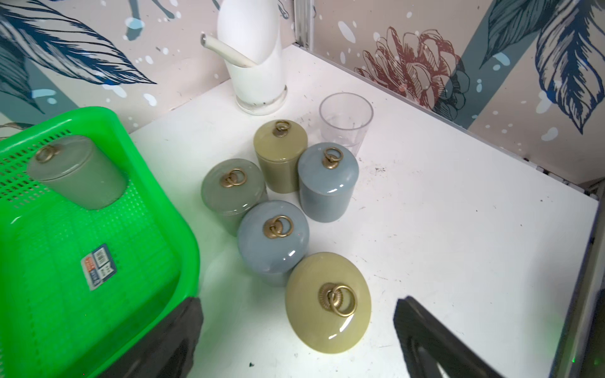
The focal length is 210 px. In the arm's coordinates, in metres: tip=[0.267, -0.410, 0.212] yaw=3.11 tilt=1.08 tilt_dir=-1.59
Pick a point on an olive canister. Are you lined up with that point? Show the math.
Olive canister: pixel (326, 303)
Going straight down, the gripper lands at: (302, 323)
Error right in the image ≈ 0.023 m
Error up in the image ≈ 0.014 m
Image right, in the arm's axes = (cos(yaw), sin(yaw)) = (cos(3.11), sin(3.11)) = (-1.000, 0.032)
Image up, in the arm's axes = (-sin(yaw), cos(yaw)) = (-0.032, -1.000)
Move = error right × image right + error up × image up = 0.023 × (-1.000, 0.032) + 0.014 × (-0.032, -1.000) = (-0.023, -0.013) m
New position = tip + move = (0.267, -0.410) + (-0.023, -0.013) = (0.244, -0.423) m
Distance to move = √((-0.023)² + (-0.013)²) = 0.026 m
Lined up (within 0.02 m)? 0.026 ≥ 0.02, so no
